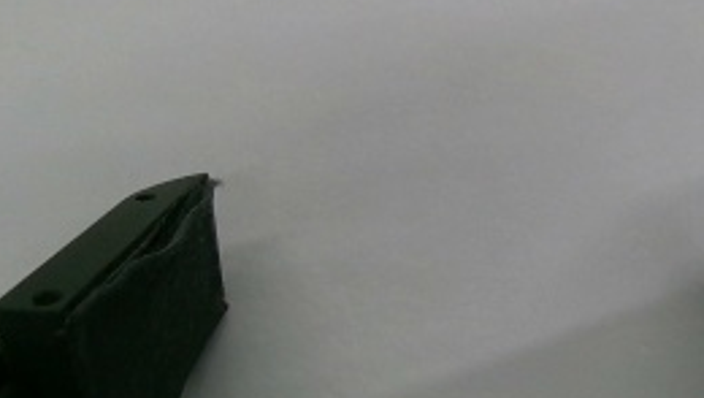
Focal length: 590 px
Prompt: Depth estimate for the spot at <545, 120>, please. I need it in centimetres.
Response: About 12.2 cm

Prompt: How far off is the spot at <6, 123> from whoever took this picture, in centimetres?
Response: About 13.9 cm

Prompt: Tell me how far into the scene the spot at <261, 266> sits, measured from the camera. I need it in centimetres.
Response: About 11.6 cm

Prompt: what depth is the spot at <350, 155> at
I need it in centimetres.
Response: About 12.5 cm

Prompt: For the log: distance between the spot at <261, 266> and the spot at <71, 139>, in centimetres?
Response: About 5.4 cm

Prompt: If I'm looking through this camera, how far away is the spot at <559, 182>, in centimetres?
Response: About 11.7 cm

